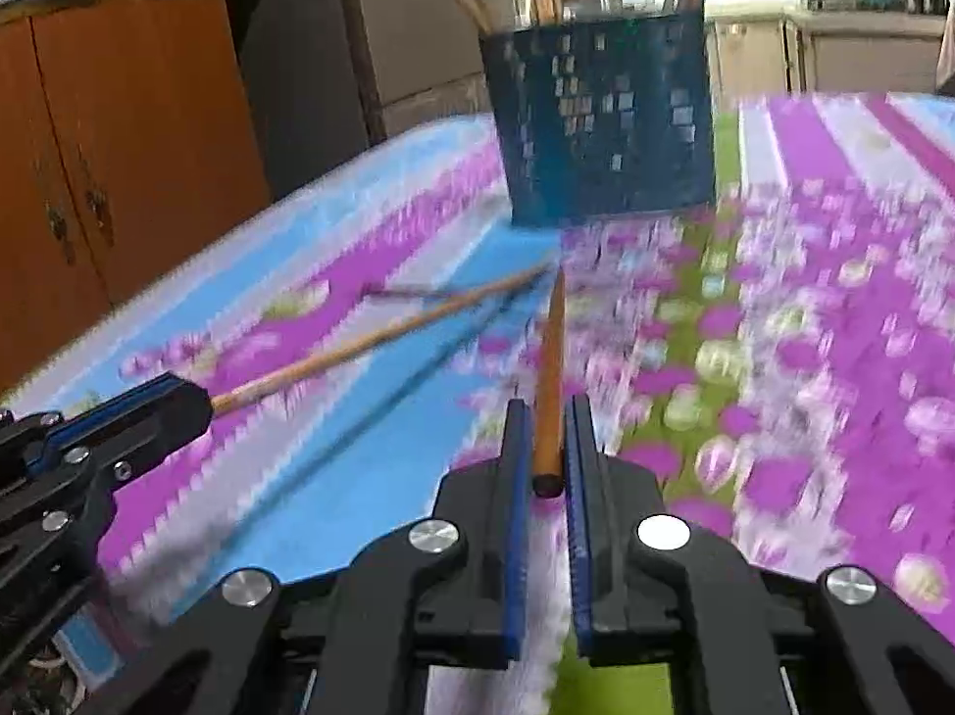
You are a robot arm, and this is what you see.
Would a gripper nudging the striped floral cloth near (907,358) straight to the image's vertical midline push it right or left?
Left

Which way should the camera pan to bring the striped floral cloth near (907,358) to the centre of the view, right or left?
Right

